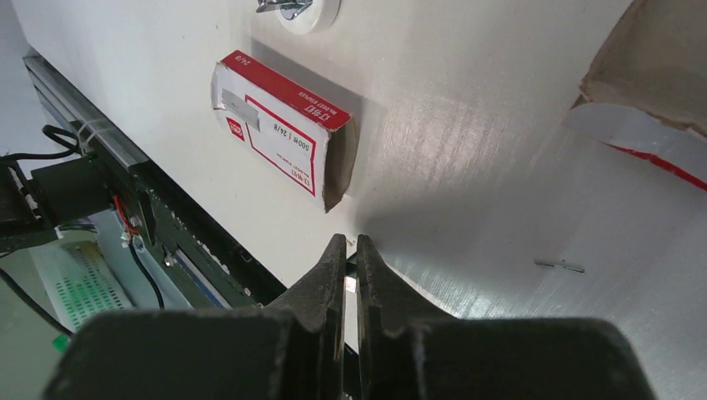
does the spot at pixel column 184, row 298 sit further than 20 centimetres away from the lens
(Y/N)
Y

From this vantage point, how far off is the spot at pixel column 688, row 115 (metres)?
around 0.065 metres

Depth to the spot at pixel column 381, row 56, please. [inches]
around 4.4 inches

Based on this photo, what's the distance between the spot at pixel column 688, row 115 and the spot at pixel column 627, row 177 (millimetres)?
around 18 millimetres

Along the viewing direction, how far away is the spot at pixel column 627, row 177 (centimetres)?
around 8.0 centimetres

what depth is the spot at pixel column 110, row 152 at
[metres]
around 0.370 metres

